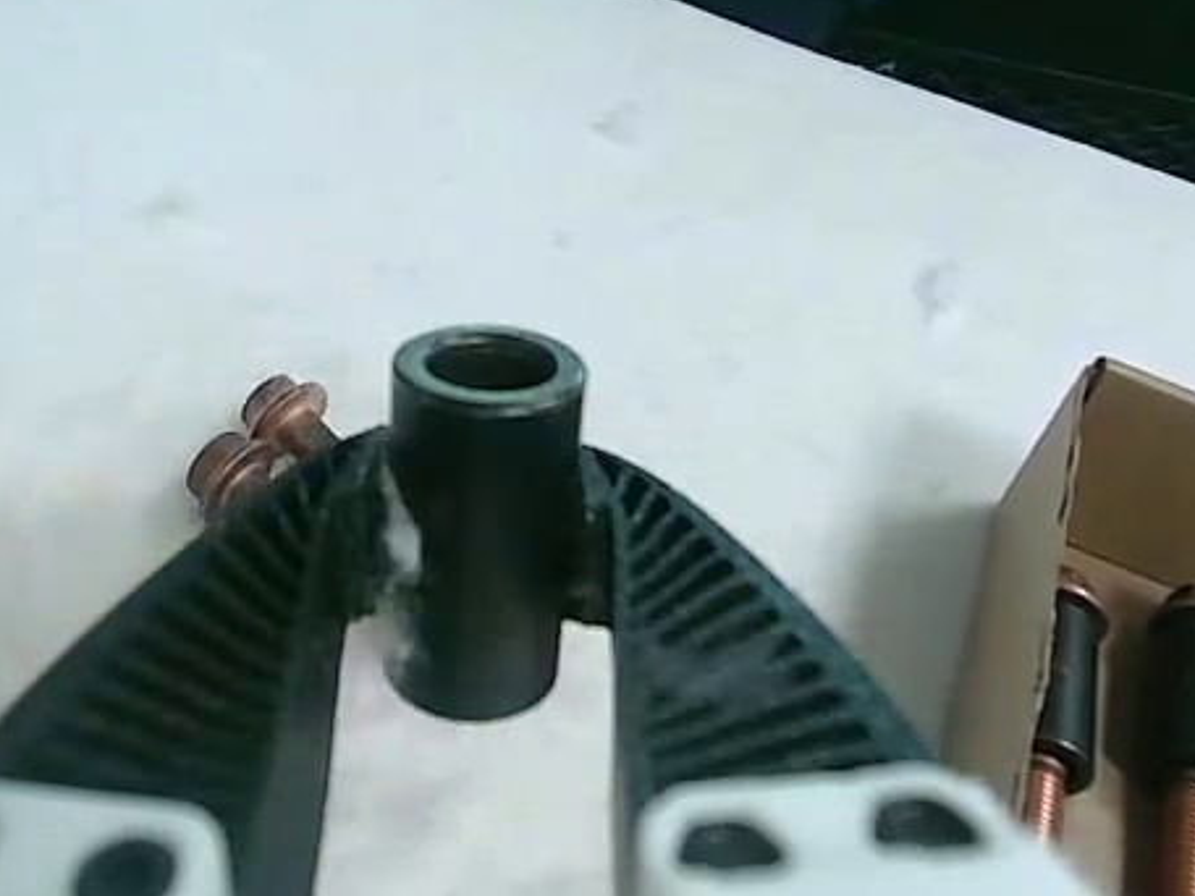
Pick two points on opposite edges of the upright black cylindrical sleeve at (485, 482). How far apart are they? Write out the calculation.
Actual span ~ 4.3 cm
Endpoints: (475, 721), (492, 326)
Apparent span = sqrt((492 - 475)**2 + (721 - 326)**2) = 395 px
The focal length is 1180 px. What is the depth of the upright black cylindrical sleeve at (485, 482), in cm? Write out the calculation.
Distance from the camera = focal length * actual span / apparent span = 1180 * 4.3 / 395 = 12.8 cm
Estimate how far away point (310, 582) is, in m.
0.11
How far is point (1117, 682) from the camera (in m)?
0.25
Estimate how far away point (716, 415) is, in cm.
29.5
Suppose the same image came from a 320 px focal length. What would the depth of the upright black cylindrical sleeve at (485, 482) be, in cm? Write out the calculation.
Distance from the camera = focal length * actual span / apparent span = 320 * 4.3 / 395 = 3.5 cm
